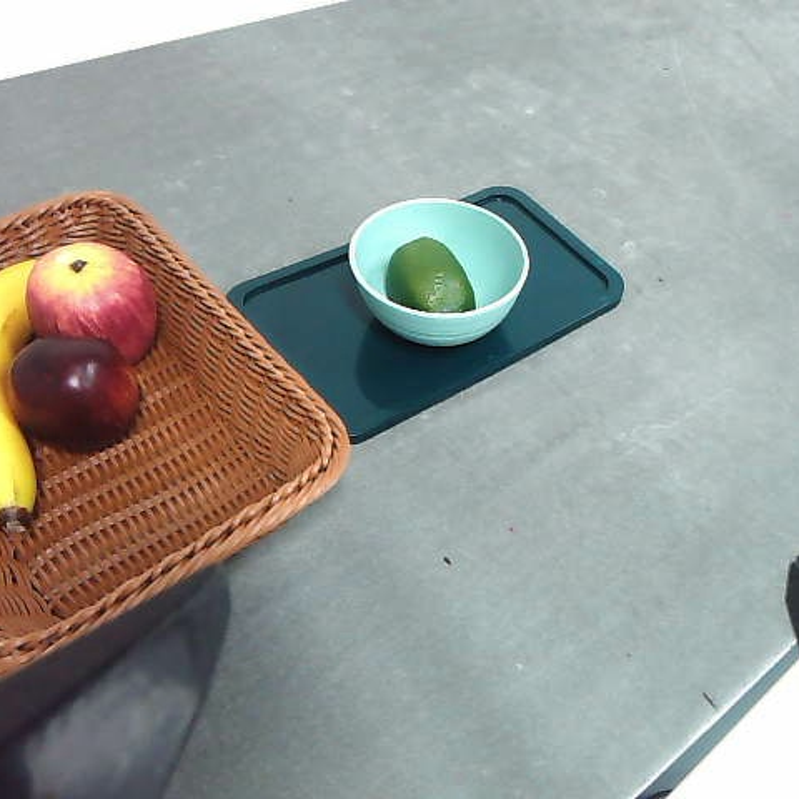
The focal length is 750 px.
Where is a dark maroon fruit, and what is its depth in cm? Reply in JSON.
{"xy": [75, 392], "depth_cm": 40.3}
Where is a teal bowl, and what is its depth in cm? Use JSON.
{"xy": [498, 260], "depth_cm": 53.7}
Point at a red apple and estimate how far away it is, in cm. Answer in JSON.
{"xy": [92, 298], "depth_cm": 43.2}
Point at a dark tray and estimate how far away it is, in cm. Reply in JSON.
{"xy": [558, 292], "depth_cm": 58.2}
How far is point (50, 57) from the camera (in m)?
0.702
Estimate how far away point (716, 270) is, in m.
0.622
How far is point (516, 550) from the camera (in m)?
0.443
